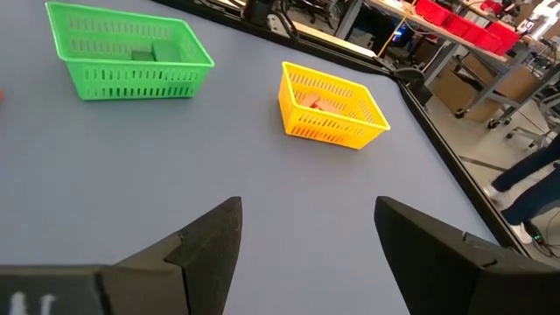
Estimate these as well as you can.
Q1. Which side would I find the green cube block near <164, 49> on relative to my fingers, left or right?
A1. That's left.

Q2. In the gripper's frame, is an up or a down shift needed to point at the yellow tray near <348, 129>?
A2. Move down.

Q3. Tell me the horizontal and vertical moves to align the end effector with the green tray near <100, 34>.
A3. Roughly 23.3cm to the left and 7.8cm up.

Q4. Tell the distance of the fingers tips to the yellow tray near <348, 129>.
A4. The gap is 29.4cm.

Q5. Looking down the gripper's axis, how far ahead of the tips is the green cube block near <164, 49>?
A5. Still 29.8cm.

